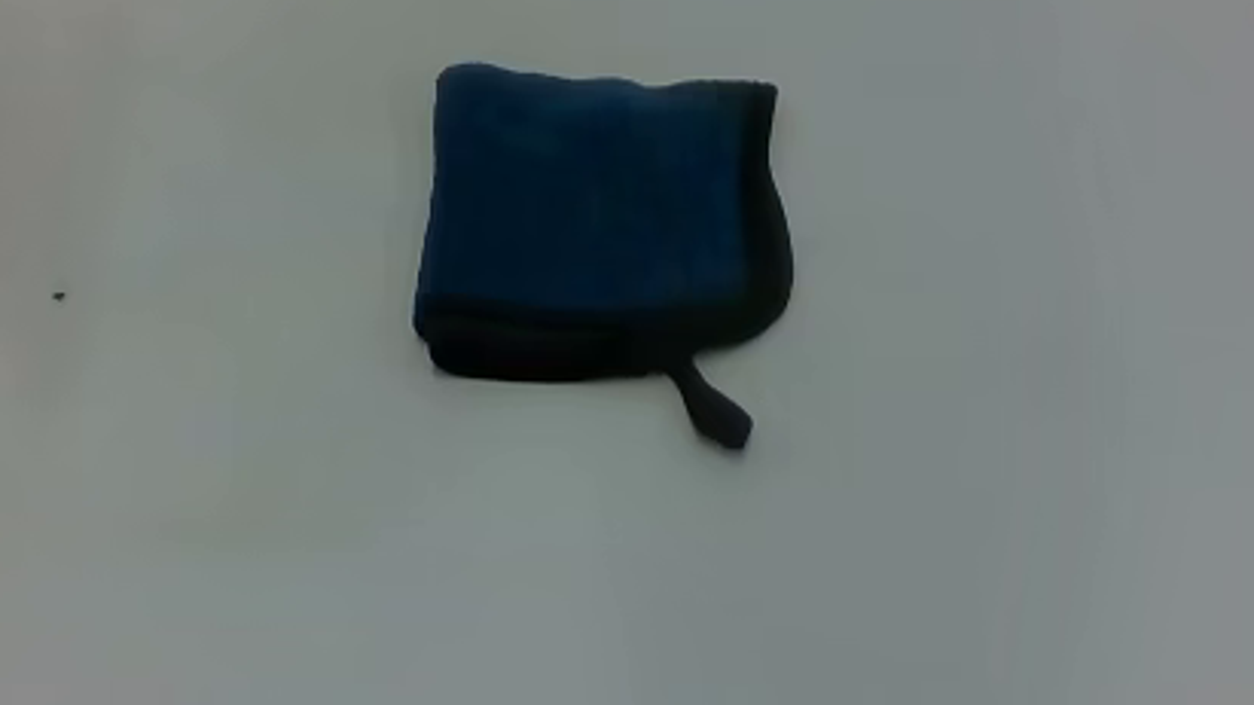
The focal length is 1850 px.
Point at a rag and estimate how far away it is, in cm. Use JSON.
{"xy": [602, 221], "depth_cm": 58.4}
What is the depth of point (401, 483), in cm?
55.1
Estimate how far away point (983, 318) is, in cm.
58.0
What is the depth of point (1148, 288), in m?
0.586
